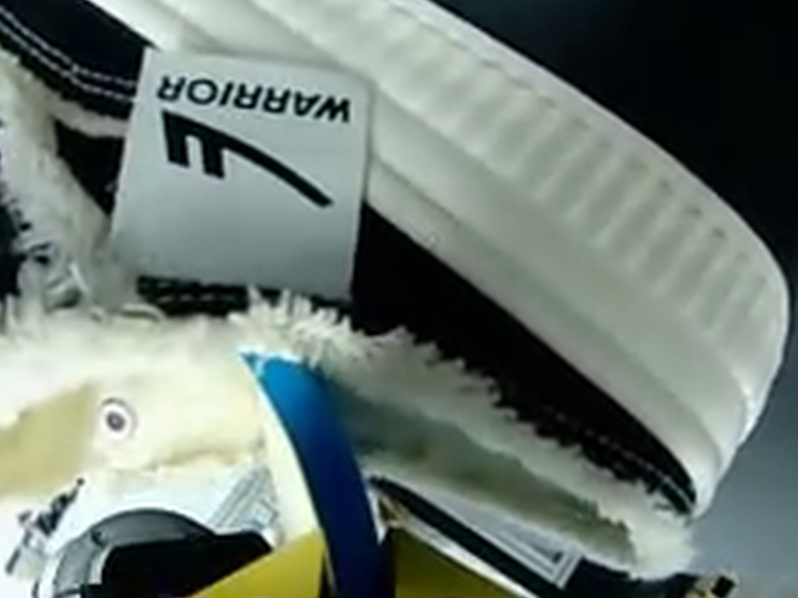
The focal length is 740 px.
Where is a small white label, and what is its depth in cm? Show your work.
Location: (246, 155)
Opposite edges: (228, 282), (258, 60)
Size in pixels = sqrt((258 - 228)^2 + (282 - 60)^2) = 224 px
Real size ≈ 3.4 cm
Distance = focal length * real size / size in pixels = 740 * 3.4 / 224 = 11.2 cm
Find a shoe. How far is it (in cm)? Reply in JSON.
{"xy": [551, 358], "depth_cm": 10.0}
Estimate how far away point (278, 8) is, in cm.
11.5
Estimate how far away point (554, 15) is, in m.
0.10
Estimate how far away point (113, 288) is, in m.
0.11
